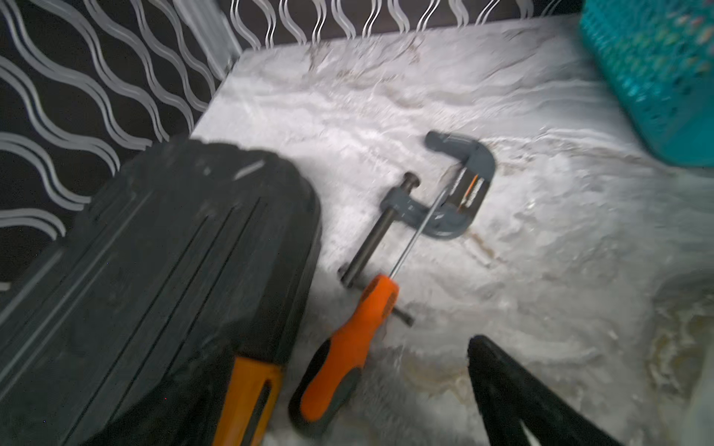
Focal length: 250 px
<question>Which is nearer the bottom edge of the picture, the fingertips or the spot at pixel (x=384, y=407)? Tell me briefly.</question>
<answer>The spot at pixel (x=384, y=407) is nearer the bottom of the picture than the fingertips.</answer>
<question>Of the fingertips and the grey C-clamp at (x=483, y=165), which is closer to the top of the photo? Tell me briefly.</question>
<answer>The grey C-clamp at (x=483, y=165) is nearer the top of the photo than the fingertips.</answer>
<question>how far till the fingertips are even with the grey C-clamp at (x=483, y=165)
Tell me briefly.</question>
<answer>Still 12.9 centimetres.</answer>
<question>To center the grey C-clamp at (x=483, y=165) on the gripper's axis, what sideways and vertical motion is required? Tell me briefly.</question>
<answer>Go 10.4 centimetres right and 2.9 centimetres up.</answer>
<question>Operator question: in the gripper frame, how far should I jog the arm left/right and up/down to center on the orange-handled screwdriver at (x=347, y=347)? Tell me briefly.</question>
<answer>Move 0.3 centimetres left and 3.0 centimetres down.</answer>
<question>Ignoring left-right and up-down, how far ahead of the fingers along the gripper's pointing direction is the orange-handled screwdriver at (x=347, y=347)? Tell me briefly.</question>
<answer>2.4 centimetres in the pointing direction.</answer>
